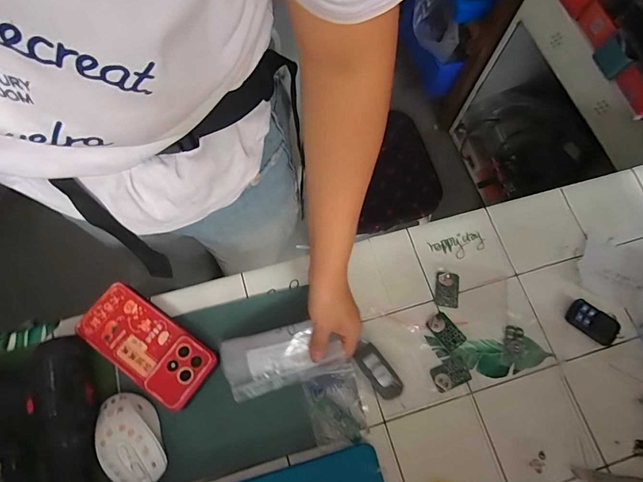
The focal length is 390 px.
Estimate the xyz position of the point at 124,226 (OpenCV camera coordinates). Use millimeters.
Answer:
(-195, -14, 378)

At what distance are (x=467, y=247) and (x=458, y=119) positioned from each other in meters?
0.955

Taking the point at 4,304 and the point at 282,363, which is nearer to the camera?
the point at 282,363

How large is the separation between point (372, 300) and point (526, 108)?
1.123 m

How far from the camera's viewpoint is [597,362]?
1.571ft

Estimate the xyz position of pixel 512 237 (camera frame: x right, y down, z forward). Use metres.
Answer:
(0.261, -0.004, 0.535)

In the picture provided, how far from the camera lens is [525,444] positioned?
1.463 feet

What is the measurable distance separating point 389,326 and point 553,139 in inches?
42.08

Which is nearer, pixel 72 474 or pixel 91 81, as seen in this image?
pixel 91 81

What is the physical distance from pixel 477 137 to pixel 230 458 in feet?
4.085

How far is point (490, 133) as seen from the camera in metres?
1.296

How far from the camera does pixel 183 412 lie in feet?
1.449

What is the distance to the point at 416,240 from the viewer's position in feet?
1.731

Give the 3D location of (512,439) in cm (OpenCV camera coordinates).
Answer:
(22.3, 23.3, 44.8)

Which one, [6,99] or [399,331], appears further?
[399,331]

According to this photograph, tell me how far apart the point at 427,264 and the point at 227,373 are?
0.951ft

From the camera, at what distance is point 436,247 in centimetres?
52.6

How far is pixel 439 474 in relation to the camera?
434 millimetres

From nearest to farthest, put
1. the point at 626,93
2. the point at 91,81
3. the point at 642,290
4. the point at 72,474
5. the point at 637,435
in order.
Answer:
1. the point at 91,81
2. the point at 72,474
3. the point at 637,435
4. the point at 642,290
5. the point at 626,93

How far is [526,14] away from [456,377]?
3.071 feet

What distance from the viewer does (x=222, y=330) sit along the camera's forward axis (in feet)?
1.548

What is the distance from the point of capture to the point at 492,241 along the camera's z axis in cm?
53.3

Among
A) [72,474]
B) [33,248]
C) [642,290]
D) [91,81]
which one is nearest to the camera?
[91,81]
